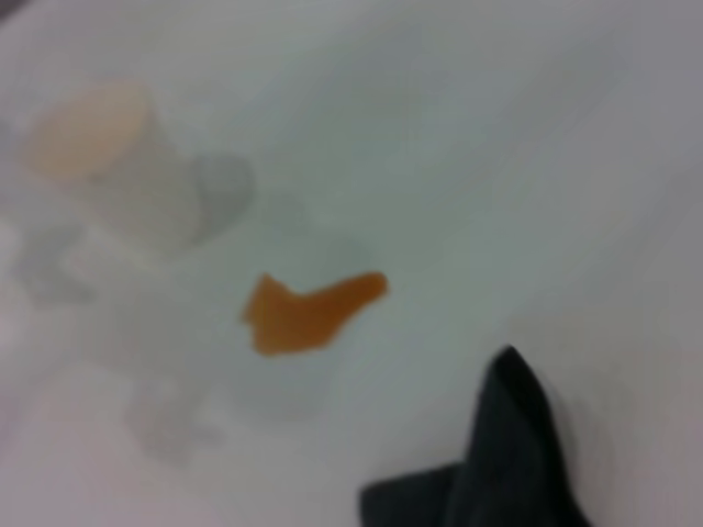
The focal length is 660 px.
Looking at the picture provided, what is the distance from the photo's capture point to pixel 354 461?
27.5 centimetres

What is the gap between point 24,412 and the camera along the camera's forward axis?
343 mm

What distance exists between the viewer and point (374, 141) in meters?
0.384

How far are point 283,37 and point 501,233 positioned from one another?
0.240 meters

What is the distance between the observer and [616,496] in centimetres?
23.8

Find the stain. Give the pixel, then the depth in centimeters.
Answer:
(302,314), 32.7 centimeters

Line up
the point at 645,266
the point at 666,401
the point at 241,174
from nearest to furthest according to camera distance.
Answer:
the point at 666,401, the point at 645,266, the point at 241,174

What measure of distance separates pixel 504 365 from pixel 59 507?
8.25 inches

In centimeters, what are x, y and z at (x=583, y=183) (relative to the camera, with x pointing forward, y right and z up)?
(32.3, 10.8, 3.9)

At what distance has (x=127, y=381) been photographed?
33.5 cm

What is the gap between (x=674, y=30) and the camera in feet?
1.189

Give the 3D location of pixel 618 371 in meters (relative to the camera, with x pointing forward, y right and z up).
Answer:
(0.264, 0.102, -0.042)

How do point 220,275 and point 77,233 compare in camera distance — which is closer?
point 220,275

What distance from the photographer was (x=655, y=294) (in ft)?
0.913

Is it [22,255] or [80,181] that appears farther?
[22,255]

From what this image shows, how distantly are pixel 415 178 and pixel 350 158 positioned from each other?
45 millimetres

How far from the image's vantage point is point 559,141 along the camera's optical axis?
1.123ft

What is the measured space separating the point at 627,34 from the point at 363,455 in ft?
0.888
